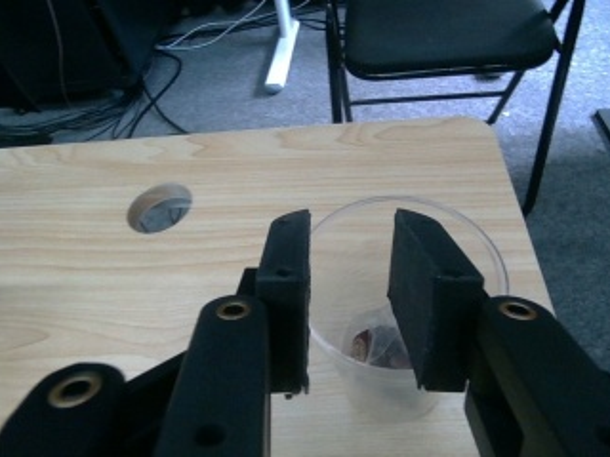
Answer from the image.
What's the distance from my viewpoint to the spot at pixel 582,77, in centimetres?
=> ~126.0 centimetres
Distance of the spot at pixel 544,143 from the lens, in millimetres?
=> ~871 millimetres
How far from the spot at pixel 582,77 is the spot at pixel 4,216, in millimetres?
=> ~1508 millimetres
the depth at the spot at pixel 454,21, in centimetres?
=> ~74.3 centimetres
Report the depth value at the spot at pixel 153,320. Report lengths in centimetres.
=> ~24.9 centimetres
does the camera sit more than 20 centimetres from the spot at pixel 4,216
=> yes
